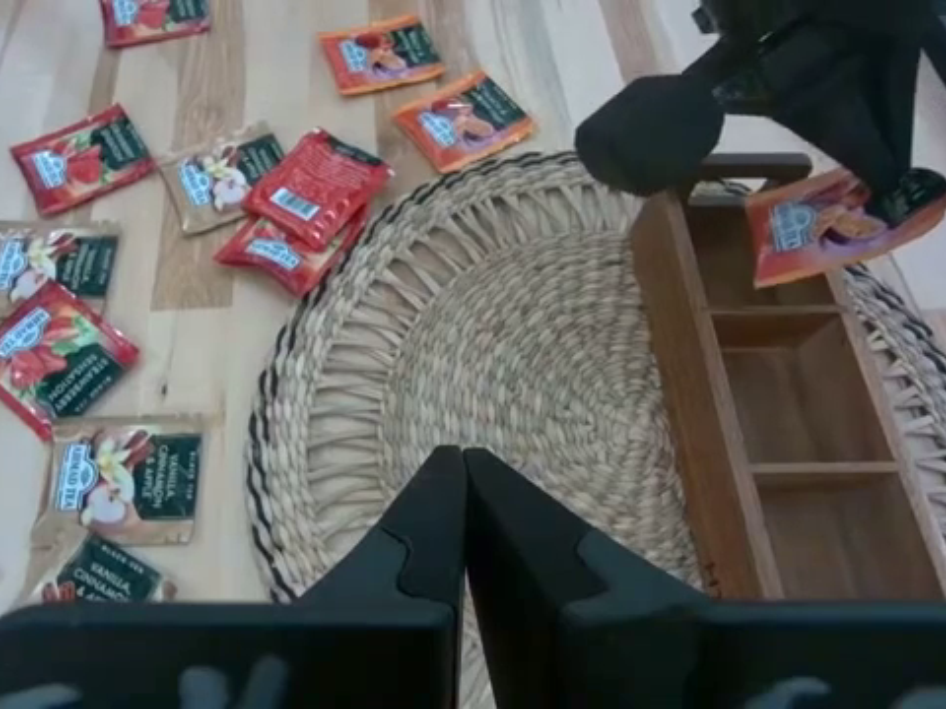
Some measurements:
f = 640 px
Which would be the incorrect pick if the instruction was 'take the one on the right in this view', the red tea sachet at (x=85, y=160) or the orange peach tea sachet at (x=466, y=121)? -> the red tea sachet
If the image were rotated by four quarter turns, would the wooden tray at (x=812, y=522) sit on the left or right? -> right
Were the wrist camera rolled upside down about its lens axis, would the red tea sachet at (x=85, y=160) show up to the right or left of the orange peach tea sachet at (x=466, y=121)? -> right
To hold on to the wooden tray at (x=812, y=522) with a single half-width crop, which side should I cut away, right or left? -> left
